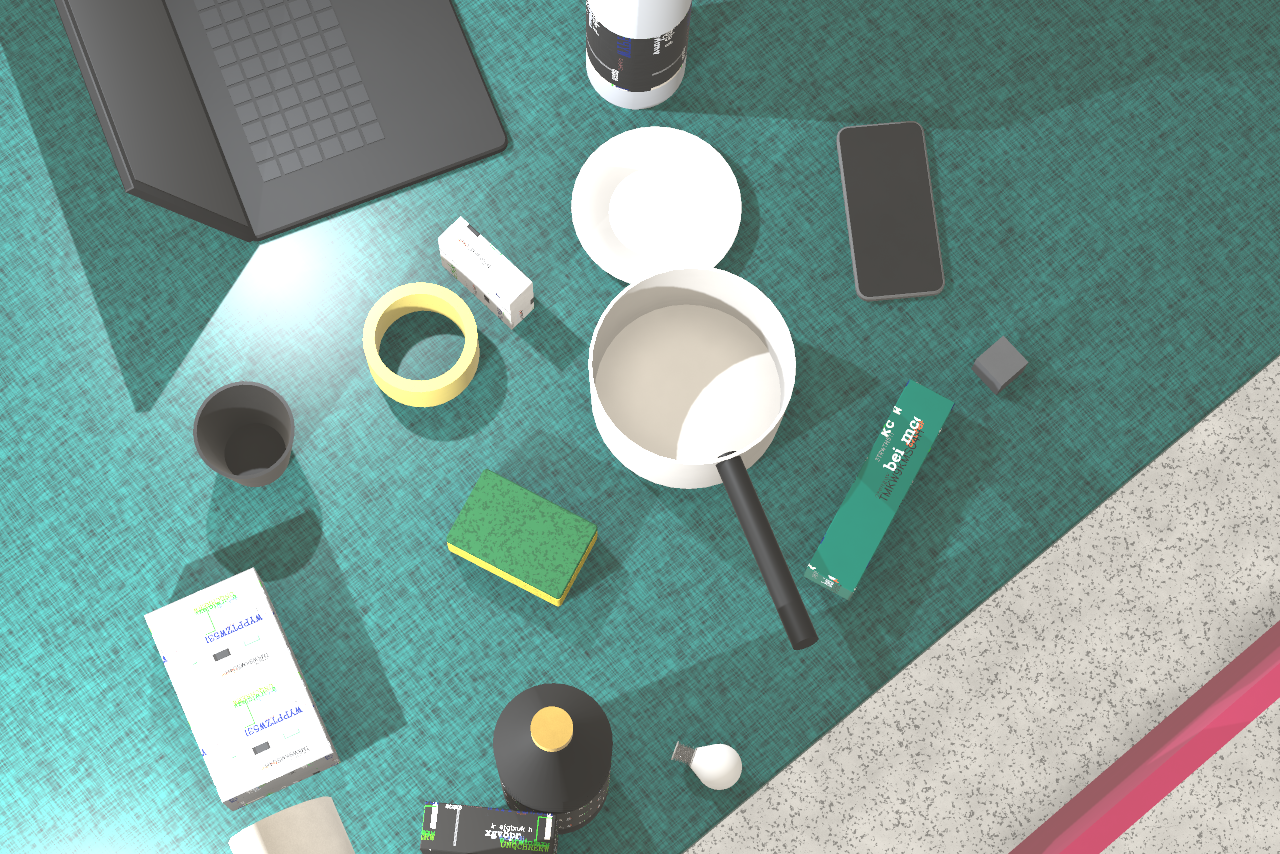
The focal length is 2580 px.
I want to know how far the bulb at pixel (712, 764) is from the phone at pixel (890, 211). 51 cm
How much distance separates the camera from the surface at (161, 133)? 212 cm
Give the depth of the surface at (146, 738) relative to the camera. 212 cm
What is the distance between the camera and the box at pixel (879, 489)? 215 cm
